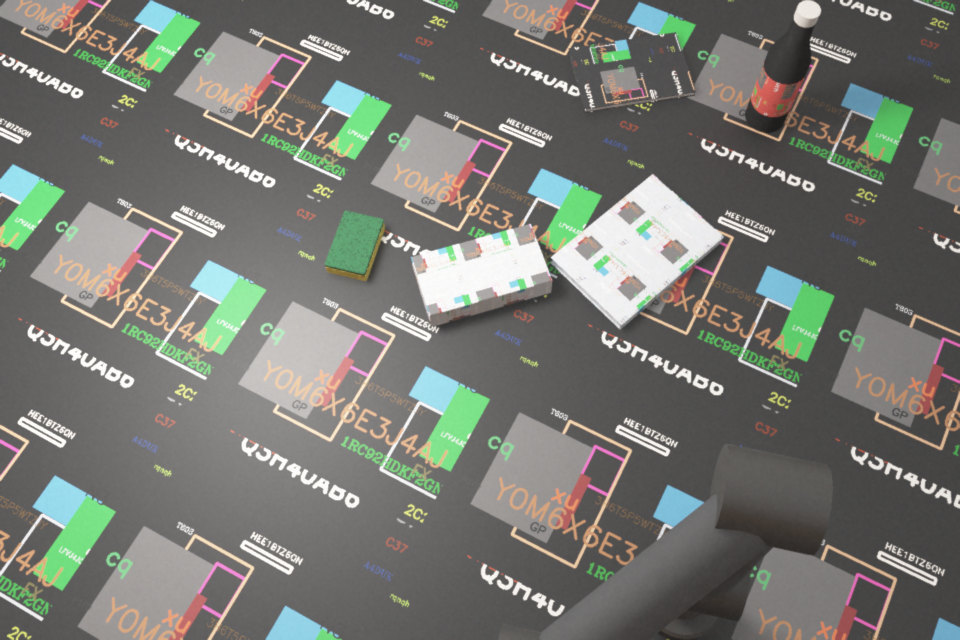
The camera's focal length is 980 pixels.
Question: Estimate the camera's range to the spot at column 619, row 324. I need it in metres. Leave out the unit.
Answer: 1.34

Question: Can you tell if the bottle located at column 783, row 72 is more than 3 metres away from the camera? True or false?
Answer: false

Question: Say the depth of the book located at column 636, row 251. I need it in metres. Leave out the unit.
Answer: 1.38

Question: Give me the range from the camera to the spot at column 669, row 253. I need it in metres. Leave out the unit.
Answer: 1.37

